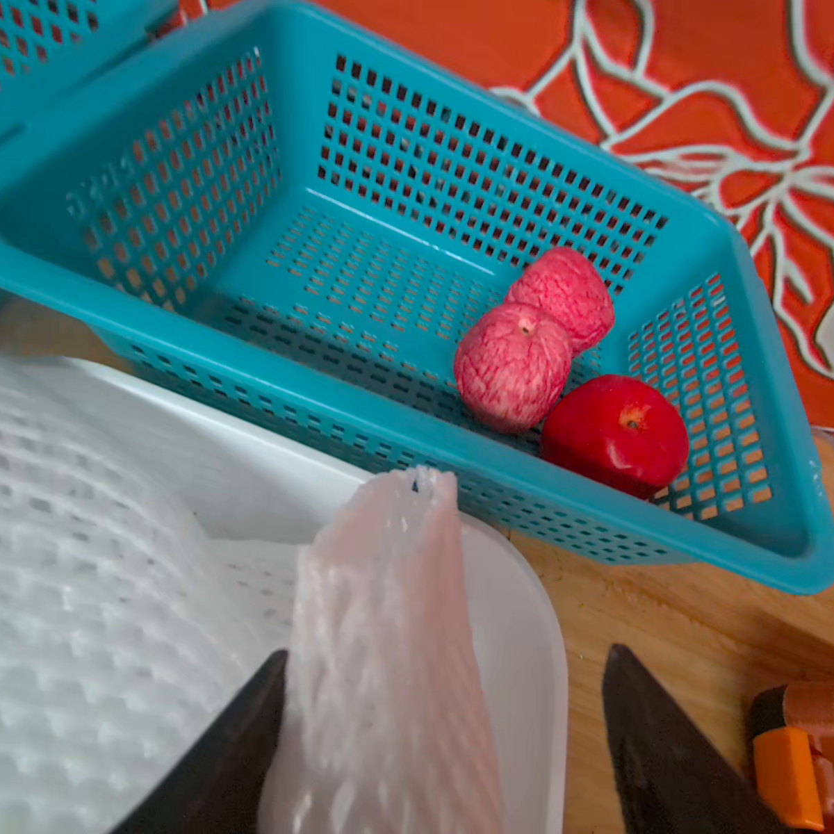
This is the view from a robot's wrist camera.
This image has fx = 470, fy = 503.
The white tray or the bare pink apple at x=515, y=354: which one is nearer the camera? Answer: The white tray.
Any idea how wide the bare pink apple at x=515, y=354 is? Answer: 6 cm.
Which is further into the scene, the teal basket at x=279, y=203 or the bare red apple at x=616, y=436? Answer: The teal basket.
